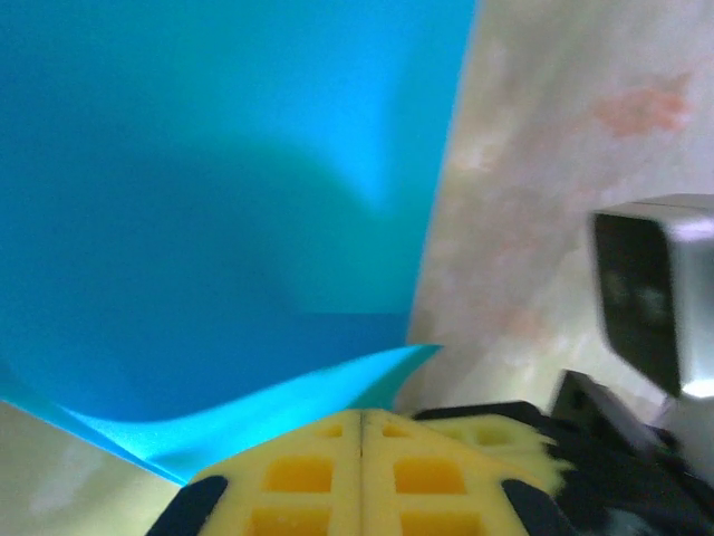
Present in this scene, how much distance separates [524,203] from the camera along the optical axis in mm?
166

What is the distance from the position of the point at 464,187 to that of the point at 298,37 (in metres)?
0.071

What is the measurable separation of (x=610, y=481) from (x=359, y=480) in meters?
0.070

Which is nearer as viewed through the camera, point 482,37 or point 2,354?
point 2,354

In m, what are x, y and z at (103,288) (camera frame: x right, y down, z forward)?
(-0.043, 0.004, 0.073)

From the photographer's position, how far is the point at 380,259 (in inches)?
4.62

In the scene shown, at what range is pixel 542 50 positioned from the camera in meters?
0.147

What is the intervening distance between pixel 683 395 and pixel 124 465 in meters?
0.122

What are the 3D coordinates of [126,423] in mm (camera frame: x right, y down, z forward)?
(-43, 29, 81)

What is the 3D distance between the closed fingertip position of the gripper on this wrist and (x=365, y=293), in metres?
0.031

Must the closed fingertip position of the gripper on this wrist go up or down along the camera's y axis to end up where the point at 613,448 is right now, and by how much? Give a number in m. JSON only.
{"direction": "down", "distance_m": 0.020}

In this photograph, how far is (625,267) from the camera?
0.113 metres

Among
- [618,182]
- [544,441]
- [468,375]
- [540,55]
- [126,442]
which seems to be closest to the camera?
[126,442]

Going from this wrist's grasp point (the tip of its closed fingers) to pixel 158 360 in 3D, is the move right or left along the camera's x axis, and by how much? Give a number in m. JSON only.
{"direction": "left", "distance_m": 0.039}

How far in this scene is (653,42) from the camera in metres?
0.213

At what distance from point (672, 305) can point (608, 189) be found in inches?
5.77

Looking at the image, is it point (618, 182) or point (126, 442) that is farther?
point (618, 182)

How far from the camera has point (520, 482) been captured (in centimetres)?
6.3

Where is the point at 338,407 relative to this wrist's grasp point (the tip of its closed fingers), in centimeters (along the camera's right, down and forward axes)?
(-0.6, 0.9, 2.6)

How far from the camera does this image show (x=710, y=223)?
85mm

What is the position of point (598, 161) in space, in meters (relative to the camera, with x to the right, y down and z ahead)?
(0.114, -0.050, 0.205)

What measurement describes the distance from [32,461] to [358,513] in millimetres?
57

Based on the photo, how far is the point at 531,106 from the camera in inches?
5.95

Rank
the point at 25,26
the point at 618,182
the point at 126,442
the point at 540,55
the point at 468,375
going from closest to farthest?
the point at 25,26, the point at 126,442, the point at 540,55, the point at 468,375, the point at 618,182

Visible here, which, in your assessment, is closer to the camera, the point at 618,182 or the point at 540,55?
the point at 540,55

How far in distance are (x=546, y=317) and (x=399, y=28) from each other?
0.157 meters

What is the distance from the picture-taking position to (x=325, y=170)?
0.098m
